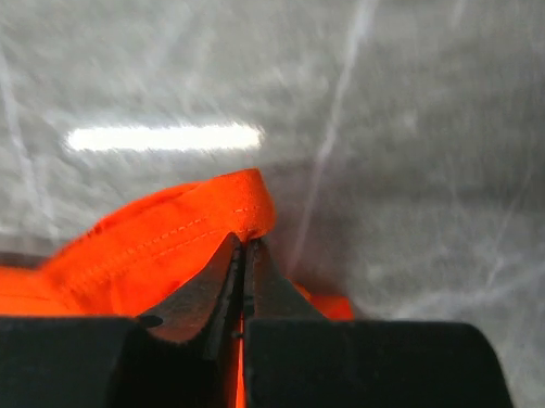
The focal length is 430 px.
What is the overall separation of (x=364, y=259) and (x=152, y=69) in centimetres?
15.1

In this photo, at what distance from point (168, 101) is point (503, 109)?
167mm

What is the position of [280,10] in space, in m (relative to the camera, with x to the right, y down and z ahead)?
(0.004, -0.096, 0.208)

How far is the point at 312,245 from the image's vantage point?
0.23m

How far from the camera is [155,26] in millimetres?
221

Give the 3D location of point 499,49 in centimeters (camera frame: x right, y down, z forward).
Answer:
(10.5, -7.1, 19.5)

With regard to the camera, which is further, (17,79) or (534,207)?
(17,79)

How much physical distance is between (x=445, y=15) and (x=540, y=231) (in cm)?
11.2

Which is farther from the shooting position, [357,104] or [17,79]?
[17,79]

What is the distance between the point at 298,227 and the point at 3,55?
0.644 feet

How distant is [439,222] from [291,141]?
0.08m

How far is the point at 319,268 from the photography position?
230 mm

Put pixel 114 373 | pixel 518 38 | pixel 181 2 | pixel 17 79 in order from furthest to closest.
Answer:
pixel 17 79, pixel 181 2, pixel 518 38, pixel 114 373

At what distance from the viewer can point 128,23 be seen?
0.731 feet

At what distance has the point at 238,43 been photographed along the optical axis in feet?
0.70

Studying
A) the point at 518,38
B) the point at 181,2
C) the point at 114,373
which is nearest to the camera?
the point at 114,373

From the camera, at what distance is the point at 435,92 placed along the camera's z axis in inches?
8.01

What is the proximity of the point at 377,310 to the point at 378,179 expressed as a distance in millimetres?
70

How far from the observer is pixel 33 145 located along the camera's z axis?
0.25 metres

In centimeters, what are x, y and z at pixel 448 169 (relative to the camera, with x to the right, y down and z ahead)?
(8.6, -1.7, 20.9)

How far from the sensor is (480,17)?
19.4 centimetres

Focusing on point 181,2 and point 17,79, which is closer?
point 181,2

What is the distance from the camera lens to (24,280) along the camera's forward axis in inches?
10.38
